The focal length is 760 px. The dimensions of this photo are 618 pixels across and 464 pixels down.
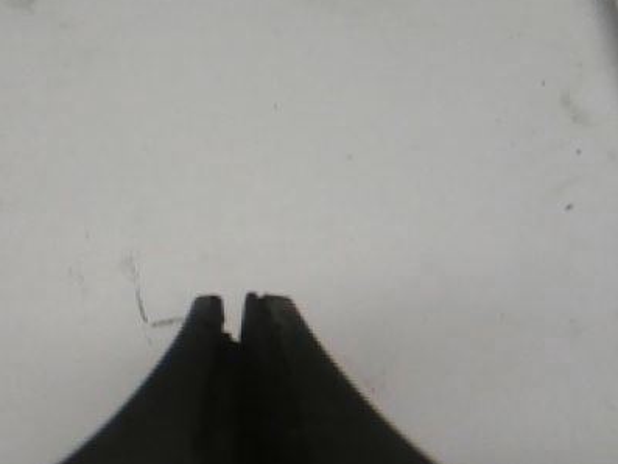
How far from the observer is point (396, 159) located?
1.002ft

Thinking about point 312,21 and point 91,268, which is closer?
point 91,268

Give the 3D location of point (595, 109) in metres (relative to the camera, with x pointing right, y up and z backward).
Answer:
(0.114, 0.049, -0.315)

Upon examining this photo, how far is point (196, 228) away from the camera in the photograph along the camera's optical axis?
0.967 ft

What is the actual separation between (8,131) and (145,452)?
9.81 inches

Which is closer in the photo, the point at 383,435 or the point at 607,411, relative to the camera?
the point at 383,435

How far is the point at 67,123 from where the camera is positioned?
0.297 m

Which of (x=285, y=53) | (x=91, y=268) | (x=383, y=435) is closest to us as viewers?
(x=383, y=435)

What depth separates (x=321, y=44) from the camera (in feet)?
1.019

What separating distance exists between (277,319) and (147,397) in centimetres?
2.7

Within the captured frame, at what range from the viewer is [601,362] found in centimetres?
30.1

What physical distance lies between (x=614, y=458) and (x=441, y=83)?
15.4cm

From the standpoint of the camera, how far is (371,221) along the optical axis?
0.301m

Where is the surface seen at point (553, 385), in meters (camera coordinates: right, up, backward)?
(0.090, -0.056, -0.298)

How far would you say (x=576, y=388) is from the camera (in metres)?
0.299

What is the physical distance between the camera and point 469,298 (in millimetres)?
300

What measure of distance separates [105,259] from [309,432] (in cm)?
22.3

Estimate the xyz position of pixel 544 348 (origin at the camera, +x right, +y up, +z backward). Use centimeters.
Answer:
(8.7, -4.3, -30.0)

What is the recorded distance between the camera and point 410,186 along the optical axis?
0.304 meters

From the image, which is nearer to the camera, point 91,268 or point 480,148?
point 91,268

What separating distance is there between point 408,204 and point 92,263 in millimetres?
125

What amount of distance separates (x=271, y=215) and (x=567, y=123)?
124 millimetres

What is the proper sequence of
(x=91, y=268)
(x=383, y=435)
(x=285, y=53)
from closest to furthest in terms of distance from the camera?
(x=383, y=435) < (x=91, y=268) < (x=285, y=53)
